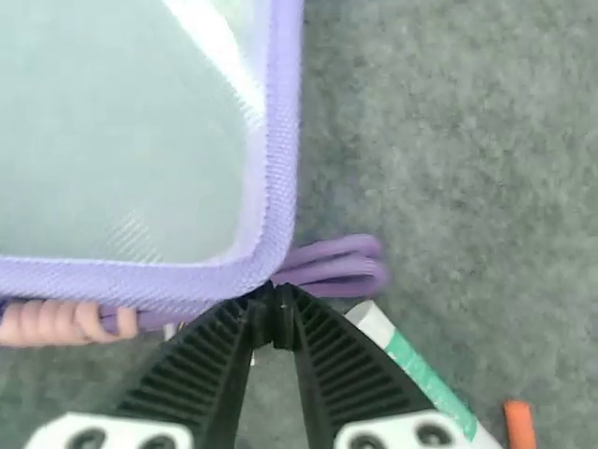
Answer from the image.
- Which sits further from the lens, the spot at pixel (120, 292) or the spot at pixel (443, 192)?
= spot at pixel (443, 192)
- what is distance of the spot at pixel (45, 296) to the camera
[inches] Roughly is fine. Number only.
= 5
- From where this photo was taken, how far away is the spot at pixel (560, 326)? [inches] Roughly is fine. Number only.
= 7
- how far away is the spot at pixel (89, 341) from the camera in this shot
[inches] Roughly is fine. Number only.
= 6
- the depth at the spot at pixel (430, 275)? [inches] Roughly is fine. Number only.
= 7
- Need depth of the spot at pixel (508, 372) from the camera. [inches] Roughly is fine. Number only.
= 7
- distance the spot at pixel (443, 192) and the spot at pixel (45, 296)
[inches] Roughly is fine. Number only.
= 6
